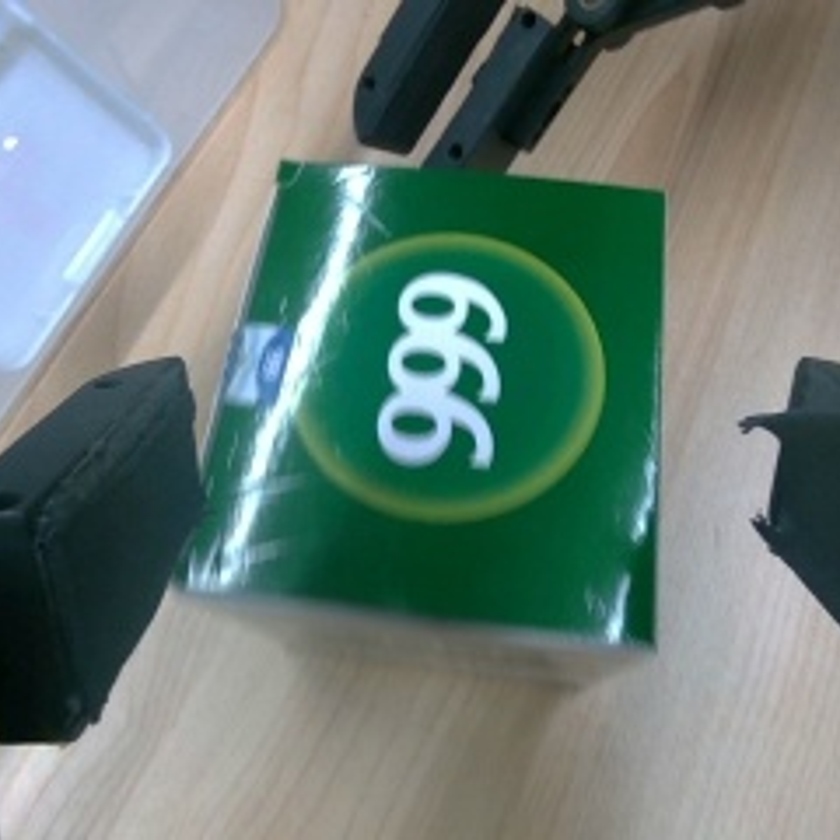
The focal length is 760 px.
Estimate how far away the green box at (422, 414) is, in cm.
12.9
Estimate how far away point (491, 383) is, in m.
0.130
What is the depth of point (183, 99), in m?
0.262
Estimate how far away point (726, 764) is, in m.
0.173
